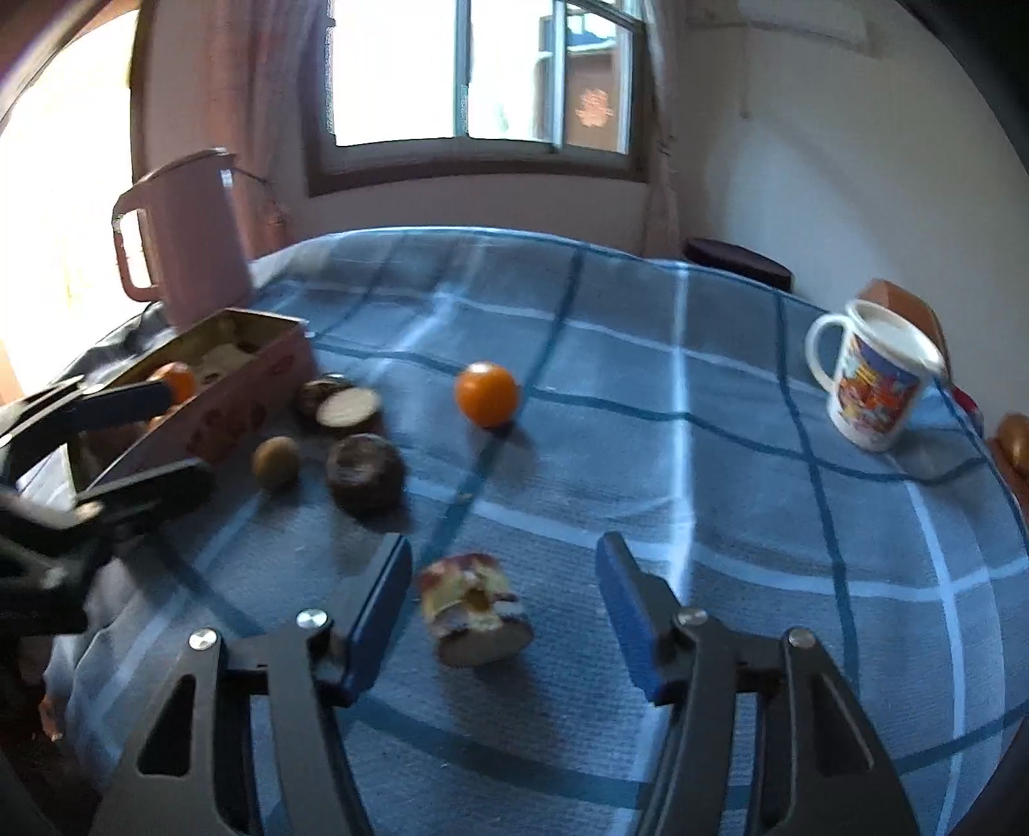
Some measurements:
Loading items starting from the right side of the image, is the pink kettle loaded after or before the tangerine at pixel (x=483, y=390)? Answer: after
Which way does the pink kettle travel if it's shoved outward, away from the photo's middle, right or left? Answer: left
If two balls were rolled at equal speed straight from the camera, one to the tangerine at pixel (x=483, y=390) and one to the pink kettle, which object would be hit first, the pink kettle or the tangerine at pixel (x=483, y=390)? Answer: the tangerine
